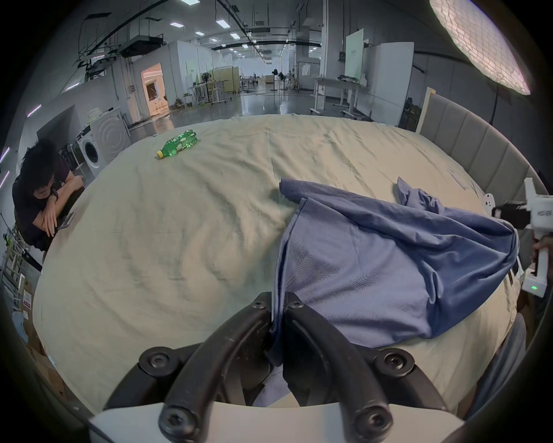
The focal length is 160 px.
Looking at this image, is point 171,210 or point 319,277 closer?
point 319,277

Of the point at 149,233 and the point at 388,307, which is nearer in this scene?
the point at 388,307

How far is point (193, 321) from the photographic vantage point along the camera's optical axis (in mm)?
157

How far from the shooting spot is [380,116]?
2.275 metres

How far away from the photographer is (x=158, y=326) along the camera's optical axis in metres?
0.146

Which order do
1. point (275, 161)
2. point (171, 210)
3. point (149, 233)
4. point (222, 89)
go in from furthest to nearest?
point (222, 89), point (275, 161), point (171, 210), point (149, 233)

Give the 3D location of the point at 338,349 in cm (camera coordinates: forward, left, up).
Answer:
(4.9, -2.5, -5.1)

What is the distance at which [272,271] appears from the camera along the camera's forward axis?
0.666ft

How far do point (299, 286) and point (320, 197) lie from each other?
0.148 metres

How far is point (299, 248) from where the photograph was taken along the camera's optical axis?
0.665 ft

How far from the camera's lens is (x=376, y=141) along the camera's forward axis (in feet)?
1.724

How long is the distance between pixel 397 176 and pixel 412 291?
33.5 centimetres

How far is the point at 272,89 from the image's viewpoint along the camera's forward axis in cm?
501.6

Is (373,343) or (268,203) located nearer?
(373,343)

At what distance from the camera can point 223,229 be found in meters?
0.246

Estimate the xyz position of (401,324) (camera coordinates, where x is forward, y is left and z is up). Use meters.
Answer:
(0.130, -0.147, -0.119)

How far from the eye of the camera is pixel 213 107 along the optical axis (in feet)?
11.786

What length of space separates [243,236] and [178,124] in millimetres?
4047

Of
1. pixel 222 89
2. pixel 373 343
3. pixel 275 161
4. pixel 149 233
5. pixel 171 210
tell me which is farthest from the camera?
pixel 222 89

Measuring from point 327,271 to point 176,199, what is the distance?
1.025ft

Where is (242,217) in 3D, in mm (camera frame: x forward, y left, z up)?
(262, 55, 8)

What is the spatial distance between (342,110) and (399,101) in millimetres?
1366

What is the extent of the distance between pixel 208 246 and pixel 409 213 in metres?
0.329
